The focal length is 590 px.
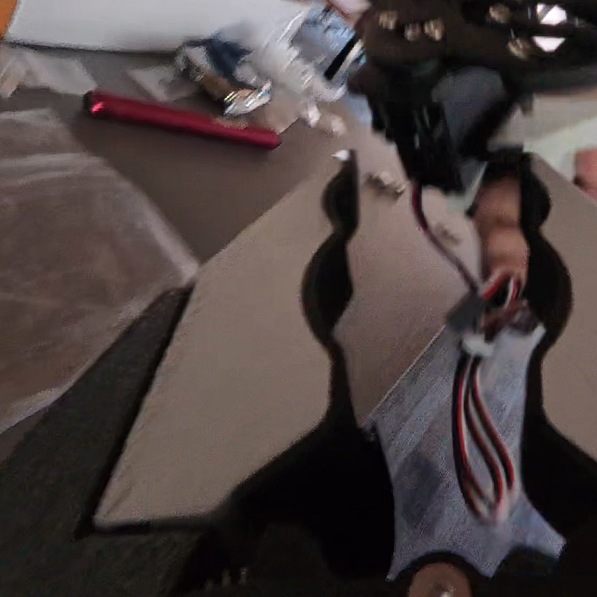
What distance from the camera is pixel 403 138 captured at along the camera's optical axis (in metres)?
0.15

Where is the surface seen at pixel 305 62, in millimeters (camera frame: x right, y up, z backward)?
(13, 287, -700)

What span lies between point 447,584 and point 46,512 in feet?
0.14

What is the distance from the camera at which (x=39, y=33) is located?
46.8 cm

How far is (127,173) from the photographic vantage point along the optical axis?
0.43 meters

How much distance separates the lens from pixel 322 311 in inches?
3.66

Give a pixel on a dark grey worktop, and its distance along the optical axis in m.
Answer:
(170,182), 0.449 m

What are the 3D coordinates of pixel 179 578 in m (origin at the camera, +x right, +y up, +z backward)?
(-0.010, -0.026, -0.066)

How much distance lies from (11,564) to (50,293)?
28.4 centimetres

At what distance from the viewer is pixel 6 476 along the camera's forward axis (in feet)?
0.26

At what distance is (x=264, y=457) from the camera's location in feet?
0.24

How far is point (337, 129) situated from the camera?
0.68 meters

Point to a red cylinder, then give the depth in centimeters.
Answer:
(181,119), 48.7 centimeters

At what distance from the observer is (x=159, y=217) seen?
1.367 ft
